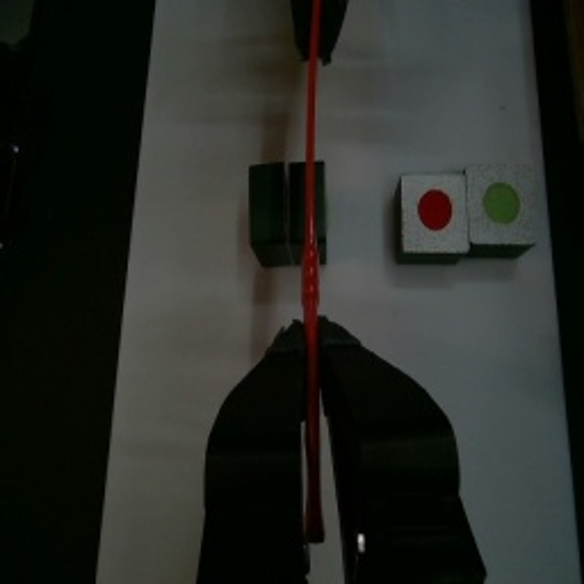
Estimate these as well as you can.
How far into the scene is the spot at pixel (37, 306), counting from the camera?
a) 74 mm b) 218 mm c) 127 mm d) 43 mm
b) 218 mm
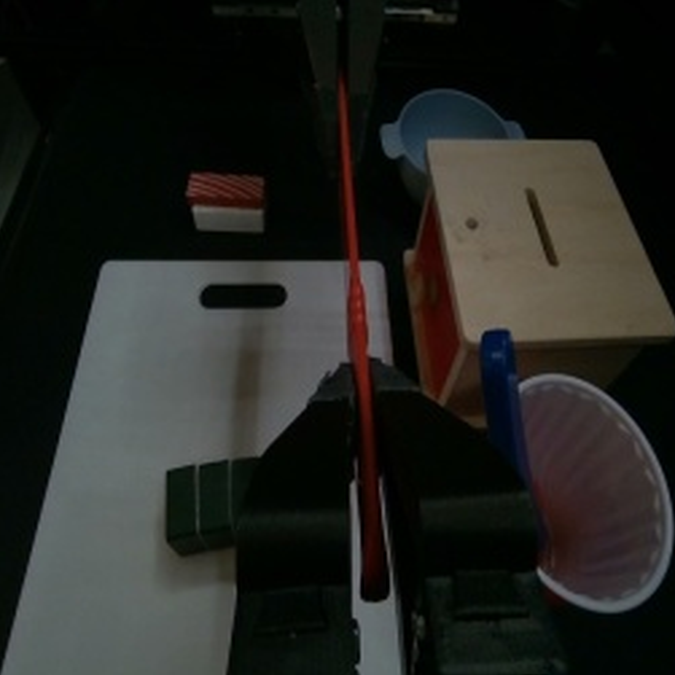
How far into the scene is the spot at pixel (106, 509), counting from the camera?
a) 474 mm b) 283 mm c) 101 mm d) 169 mm
b) 283 mm
